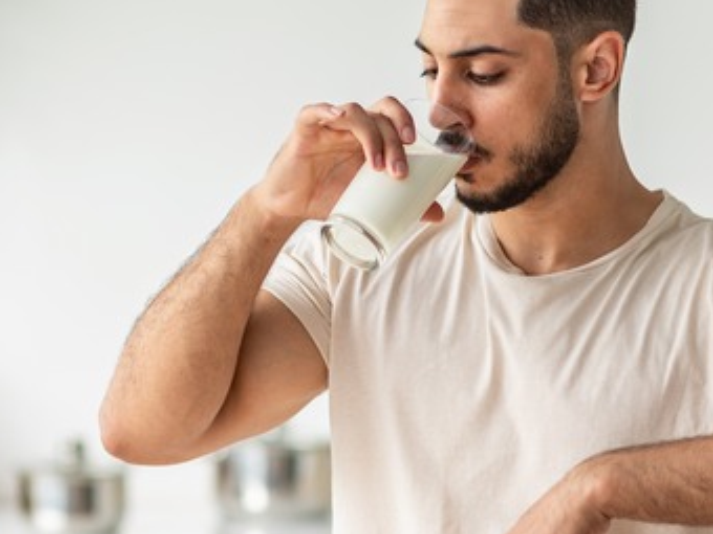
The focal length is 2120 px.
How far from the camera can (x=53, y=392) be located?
385 centimetres

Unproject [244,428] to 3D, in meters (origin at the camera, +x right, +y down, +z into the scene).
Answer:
(-0.11, 0.16, 2.13)

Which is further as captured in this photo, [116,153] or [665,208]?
[116,153]

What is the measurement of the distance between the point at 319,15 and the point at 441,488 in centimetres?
193

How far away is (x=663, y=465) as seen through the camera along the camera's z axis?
1790mm

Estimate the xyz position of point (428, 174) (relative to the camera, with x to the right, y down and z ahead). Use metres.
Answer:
(0.06, -0.08, 1.79)

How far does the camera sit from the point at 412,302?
2.11 meters

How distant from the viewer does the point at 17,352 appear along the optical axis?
12.6ft

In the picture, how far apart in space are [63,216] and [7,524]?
1.96 feet

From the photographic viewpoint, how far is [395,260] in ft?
7.03

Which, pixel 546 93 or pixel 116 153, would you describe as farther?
pixel 116 153

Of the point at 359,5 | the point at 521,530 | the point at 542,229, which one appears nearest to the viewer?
the point at 521,530

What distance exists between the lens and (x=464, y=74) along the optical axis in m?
1.98

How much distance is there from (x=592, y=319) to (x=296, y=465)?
148cm

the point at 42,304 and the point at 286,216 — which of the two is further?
the point at 42,304

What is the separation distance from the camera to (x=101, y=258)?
3.85m

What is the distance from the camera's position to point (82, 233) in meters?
3.85

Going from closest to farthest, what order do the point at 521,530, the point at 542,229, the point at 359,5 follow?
the point at 521,530
the point at 542,229
the point at 359,5

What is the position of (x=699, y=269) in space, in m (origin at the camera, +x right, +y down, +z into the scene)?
(0.33, 0.00, 2.06)

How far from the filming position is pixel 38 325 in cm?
385

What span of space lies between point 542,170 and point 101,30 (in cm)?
195

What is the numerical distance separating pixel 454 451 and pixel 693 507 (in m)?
0.32

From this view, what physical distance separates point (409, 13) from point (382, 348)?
71.9 inches
